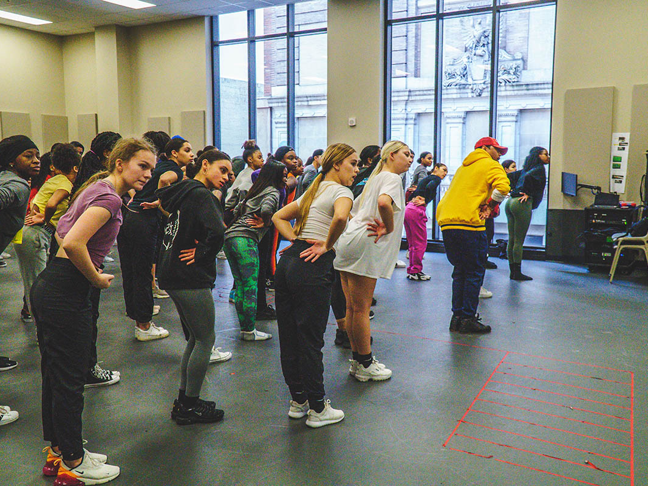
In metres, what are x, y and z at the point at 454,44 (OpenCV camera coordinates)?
(2.24, -3.41, 9.36)

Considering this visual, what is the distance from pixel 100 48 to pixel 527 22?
8967mm

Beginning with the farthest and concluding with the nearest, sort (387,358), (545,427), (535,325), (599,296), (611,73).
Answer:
1. (611,73)
2. (599,296)
3. (535,325)
4. (387,358)
5. (545,427)

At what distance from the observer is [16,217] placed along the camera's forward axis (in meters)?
3.10

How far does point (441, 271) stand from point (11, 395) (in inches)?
215

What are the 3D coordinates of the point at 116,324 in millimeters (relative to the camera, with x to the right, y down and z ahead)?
(-1859, 734, 4971)

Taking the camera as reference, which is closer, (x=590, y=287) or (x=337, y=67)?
(x=590, y=287)

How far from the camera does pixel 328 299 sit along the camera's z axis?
9.41 feet

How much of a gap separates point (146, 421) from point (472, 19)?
8.44 meters

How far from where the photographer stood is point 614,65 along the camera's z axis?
300 inches

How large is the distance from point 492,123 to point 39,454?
8.09 m

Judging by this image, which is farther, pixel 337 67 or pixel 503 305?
pixel 337 67

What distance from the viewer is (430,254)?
9.14 metres

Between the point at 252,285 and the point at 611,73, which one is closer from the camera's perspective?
the point at 252,285

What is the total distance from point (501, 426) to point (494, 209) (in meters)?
2.42

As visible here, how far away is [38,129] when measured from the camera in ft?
42.3

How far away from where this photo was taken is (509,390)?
136 inches

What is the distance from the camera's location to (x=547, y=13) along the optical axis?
853cm

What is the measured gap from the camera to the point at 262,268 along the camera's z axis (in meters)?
5.22

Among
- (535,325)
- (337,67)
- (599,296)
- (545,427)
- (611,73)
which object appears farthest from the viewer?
(337,67)

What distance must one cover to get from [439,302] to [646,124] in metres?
4.22

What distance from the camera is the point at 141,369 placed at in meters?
3.85

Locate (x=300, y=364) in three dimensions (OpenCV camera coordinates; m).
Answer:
(-0.12, 0.64, 2.87)
